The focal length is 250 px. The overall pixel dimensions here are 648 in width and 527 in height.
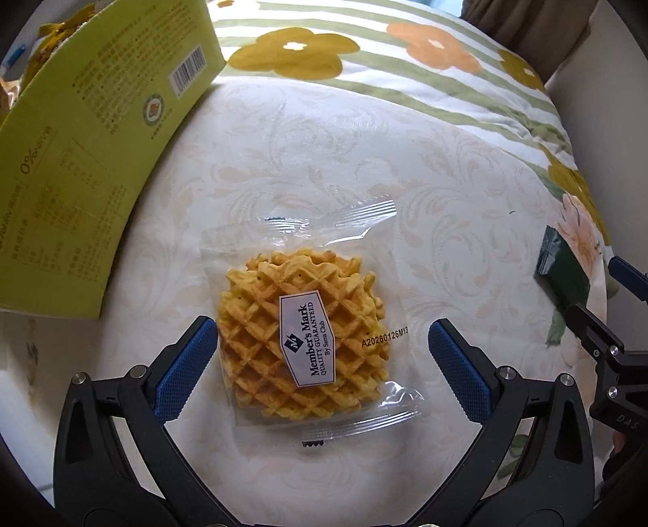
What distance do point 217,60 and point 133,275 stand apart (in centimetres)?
18.4

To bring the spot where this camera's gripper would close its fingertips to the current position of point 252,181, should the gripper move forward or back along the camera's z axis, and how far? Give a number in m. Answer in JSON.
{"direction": "forward", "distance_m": 0.026}

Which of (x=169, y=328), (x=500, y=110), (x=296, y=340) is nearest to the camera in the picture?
(x=296, y=340)

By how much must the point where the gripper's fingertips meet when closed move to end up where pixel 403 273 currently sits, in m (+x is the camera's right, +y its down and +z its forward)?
(0.047, -0.021, 0.009)

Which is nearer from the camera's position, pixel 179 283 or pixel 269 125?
pixel 179 283

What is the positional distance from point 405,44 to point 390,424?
76.5 cm

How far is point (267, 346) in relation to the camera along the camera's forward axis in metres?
0.101

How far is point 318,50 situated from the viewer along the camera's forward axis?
455mm

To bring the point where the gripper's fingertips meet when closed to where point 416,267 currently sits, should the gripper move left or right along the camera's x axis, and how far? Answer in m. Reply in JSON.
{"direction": "right", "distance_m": 0.055}

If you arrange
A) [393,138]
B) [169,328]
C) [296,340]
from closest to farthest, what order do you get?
[296,340] < [169,328] < [393,138]

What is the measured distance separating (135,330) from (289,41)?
2.195ft

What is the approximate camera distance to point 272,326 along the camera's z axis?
10.1 cm

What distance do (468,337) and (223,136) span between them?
0.220m

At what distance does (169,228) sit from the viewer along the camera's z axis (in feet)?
0.473

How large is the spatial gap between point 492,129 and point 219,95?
20.01 inches

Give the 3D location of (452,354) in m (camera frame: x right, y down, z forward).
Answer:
(0.050, 0.040, 0.082)

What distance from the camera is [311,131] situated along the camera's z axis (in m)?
0.165

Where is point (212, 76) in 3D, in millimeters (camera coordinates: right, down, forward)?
(-95, -147, 159)

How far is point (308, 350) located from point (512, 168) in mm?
216

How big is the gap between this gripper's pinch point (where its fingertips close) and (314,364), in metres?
0.035

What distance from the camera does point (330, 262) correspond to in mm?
118

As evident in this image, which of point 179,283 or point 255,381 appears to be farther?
point 179,283

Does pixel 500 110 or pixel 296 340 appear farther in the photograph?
pixel 500 110

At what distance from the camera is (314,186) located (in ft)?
0.507

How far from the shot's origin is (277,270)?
111mm

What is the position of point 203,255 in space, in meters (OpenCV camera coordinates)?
(-0.074, 0.003, 0.142)

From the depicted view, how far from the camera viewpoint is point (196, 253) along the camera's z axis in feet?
0.465
